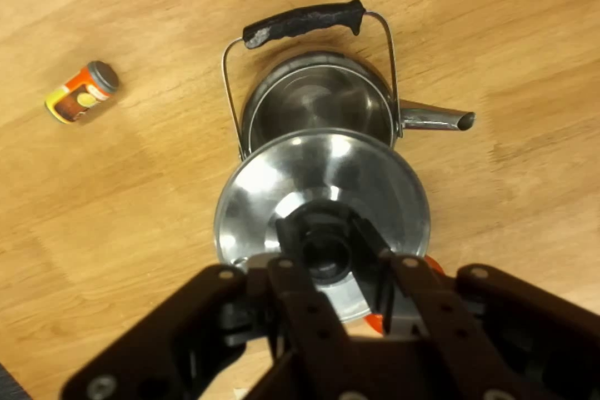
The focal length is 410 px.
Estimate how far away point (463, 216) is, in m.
0.37
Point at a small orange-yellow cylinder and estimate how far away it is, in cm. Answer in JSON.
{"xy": [82, 93], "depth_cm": 31.3}
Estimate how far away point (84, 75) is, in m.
0.31
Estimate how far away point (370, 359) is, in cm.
8.7
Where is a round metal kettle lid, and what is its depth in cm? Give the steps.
Pixel: (370, 173)
Opposite edges: (219, 199), (422, 189)
Size in the image = sqrt((422 - 219)**2 + (199 - 189)**2) = 203 px
True size ~ 8.8 cm
Distance from the camera = focal length * true size / size in the image = 410 * 8.8 / 203 = 17.8 cm
